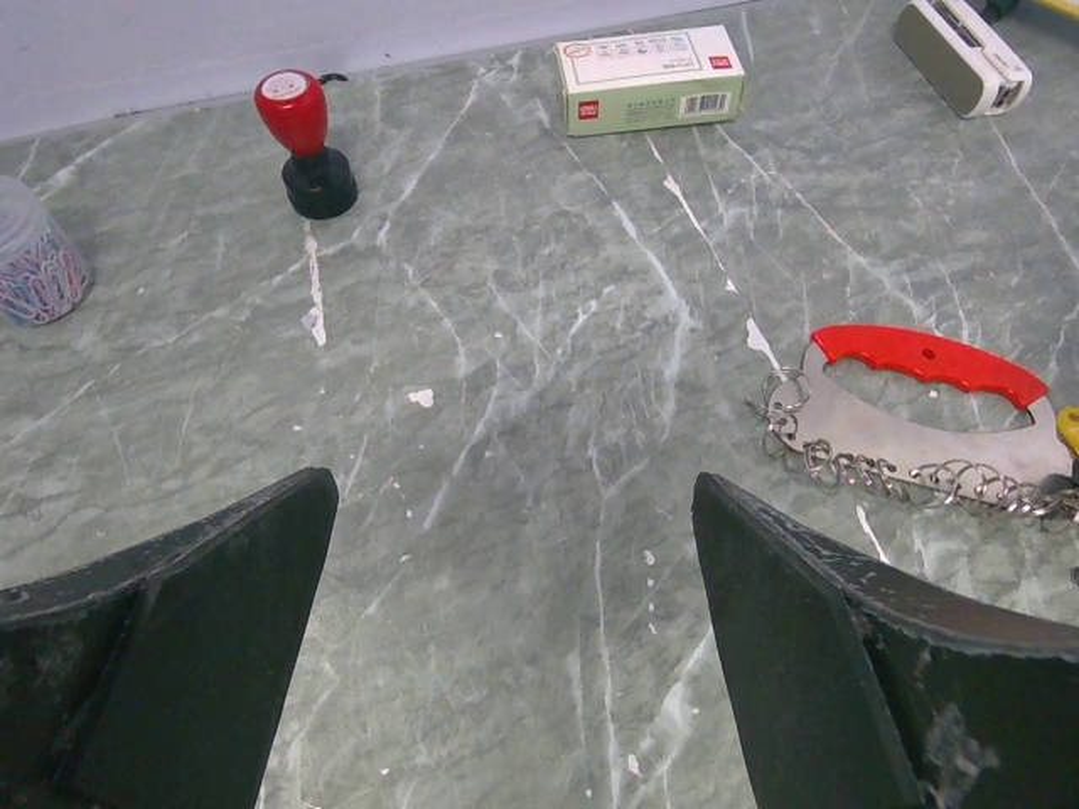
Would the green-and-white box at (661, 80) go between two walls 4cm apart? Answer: Nope.
